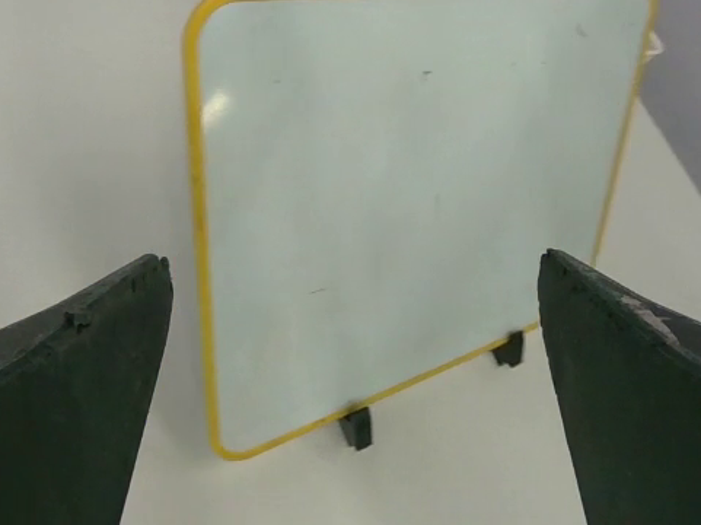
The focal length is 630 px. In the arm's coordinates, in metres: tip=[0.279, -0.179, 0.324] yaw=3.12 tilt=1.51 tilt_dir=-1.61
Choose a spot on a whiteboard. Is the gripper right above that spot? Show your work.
Whiteboard: pixel (408, 110)
Where the gripper would land: (179, 498)
Error right in the image ≈ 0.073 m
Error up in the image ≈ 0.171 m
Image right, in the arm's axes = (cos(yaw), sin(yaw)) = (cos(3.12), sin(3.12)) = (-1.000, 0.022)
Image up, in the arm's axes = (-sin(yaw), cos(yaw)) = (-0.022, -1.000)
Move = error right * image right + error up * image up = 0.073 * (-1.000, 0.022) + 0.171 * (-0.022, -1.000) = (-0.077, -0.169) m
Target = tip + move = (0.279, -0.179) + (-0.077, -0.169) = (0.202, -0.348) m
Distance to move = sqrt((-0.077)^2 + (-0.169)^2) = 0.186 m
Lined up (within 0.02 m)? 0.186 >= 0.02, so no
